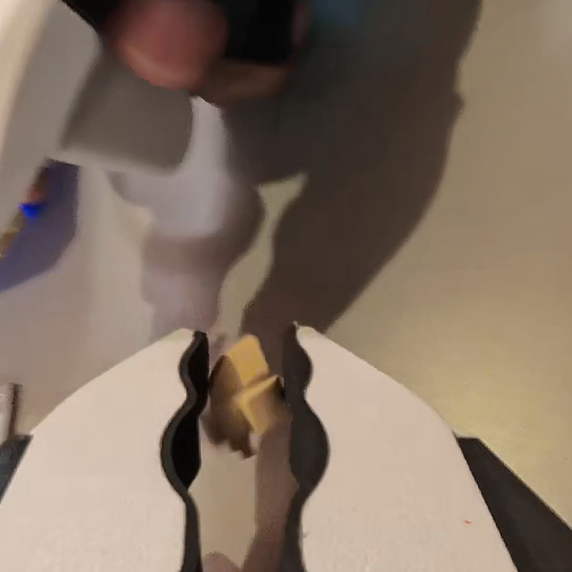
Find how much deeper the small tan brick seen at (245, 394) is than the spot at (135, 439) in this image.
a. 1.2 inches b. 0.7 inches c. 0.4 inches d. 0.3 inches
a
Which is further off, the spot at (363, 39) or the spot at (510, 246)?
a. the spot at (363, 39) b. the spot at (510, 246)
a
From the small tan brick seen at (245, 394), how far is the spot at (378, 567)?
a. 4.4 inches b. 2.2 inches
b
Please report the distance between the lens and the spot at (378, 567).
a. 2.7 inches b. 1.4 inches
a
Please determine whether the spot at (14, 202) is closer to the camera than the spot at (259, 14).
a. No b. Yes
b
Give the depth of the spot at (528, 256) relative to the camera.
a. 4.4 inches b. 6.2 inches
b
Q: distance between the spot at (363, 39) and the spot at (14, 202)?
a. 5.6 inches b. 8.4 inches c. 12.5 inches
a
